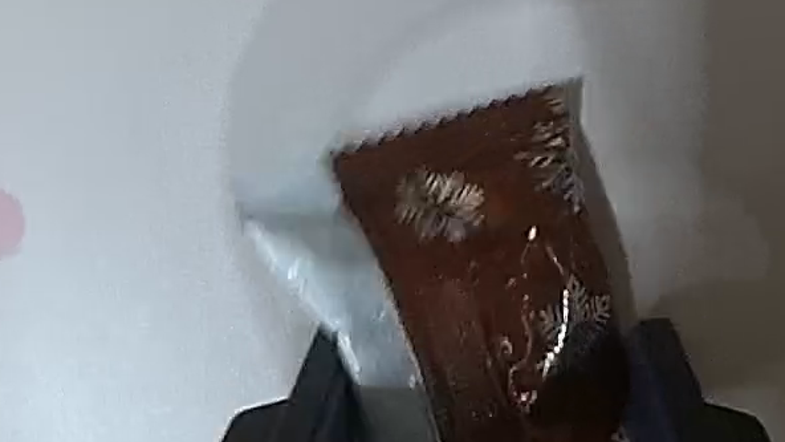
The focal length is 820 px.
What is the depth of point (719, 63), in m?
0.136
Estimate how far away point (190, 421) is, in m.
0.127
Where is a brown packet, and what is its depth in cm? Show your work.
Location: (471, 205)
Edge pixels: (427, 395), (620, 330)
Size in pixels = sqrt((620 - 427)**2 + (395 - 330)**2) = 204 px
True size ~ 2.9 cm
Distance = focal length * true size / size in pixels = 820 * 2.9 / 204 = 11.7 cm
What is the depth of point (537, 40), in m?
0.135
